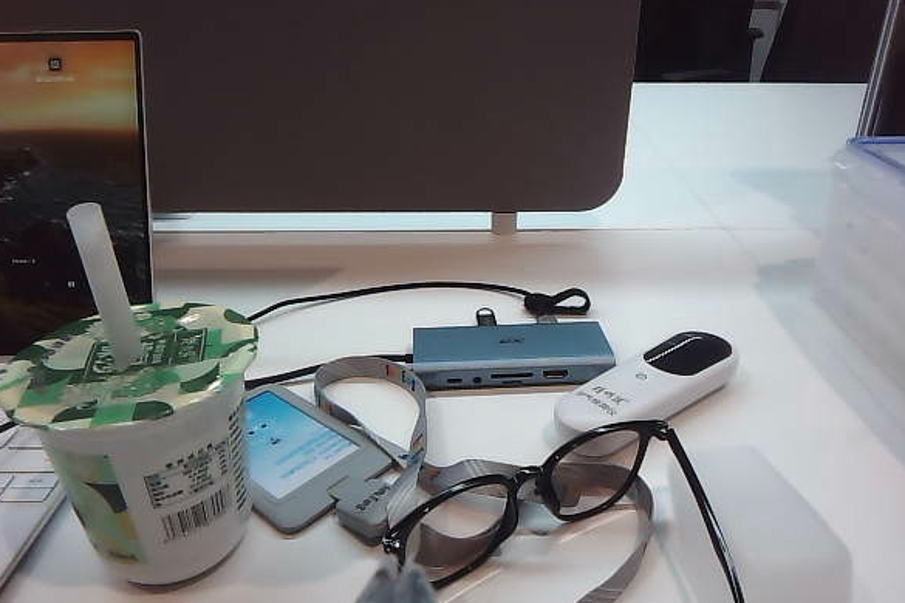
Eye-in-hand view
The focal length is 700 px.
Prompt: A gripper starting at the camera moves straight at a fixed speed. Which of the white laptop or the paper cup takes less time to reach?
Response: the paper cup

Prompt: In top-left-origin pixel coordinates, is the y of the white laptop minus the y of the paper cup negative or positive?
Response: negative

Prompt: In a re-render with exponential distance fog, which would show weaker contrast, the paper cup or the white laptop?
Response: the white laptop

